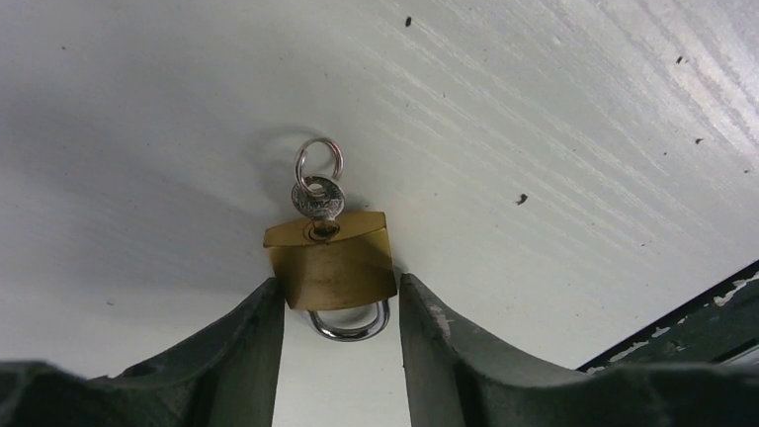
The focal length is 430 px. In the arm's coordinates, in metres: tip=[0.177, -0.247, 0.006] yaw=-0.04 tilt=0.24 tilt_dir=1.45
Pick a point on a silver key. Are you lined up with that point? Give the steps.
Silver key: at (320, 209)
Where the gripper would land: (340, 279)
Offset right in the picture ≈ -0.005 m
Offset up in the picture ≈ 0.034 m
Picture right, in the arm's axes = (cos(yaw), sin(yaw)) = (cos(-0.04), sin(-0.04)) = (0.999, -0.040)
Picture up, in the arm's axes = (-sin(yaw), cos(yaw)) = (0.040, 0.999)
Move = offset right · picture right + offset up · picture up = -0.005 · (0.999, -0.040) + 0.034 · (0.040, 0.999) = (-0.004, 0.034) m
New position = tip + move = (0.177, -0.247) + (-0.004, 0.034) = (0.173, -0.213) m
Distance to move = √((-0.004)² + 0.034²) = 0.034 m
Lined up (within 0.02 m)? 0.034 ≥ 0.02, so no
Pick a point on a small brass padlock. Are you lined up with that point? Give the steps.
Small brass padlock: at (329, 253)
Where the gripper would land: (340, 279)
Offset right in the picture ≈ -0.004 m
Offset up in the picture ≈ 0.023 m
Picture right, in the arm's axes = (cos(yaw), sin(yaw)) = (cos(-0.04), sin(-0.04)) = (0.999, -0.040)
Picture up, in the arm's axes = (-sin(yaw), cos(yaw)) = (0.040, 0.999)
Move = offset right · picture right + offset up · picture up = -0.004 · (0.999, -0.040) + 0.023 · (0.040, 0.999) = (-0.003, 0.023) m
New position = tip + move = (0.177, -0.247) + (-0.003, 0.023) = (0.174, -0.224) m
Distance to move = √((-0.003)² + 0.023²) = 0.023 m
Lined up (within 0.02 m)? 0.023 ≥ 0.02, so no
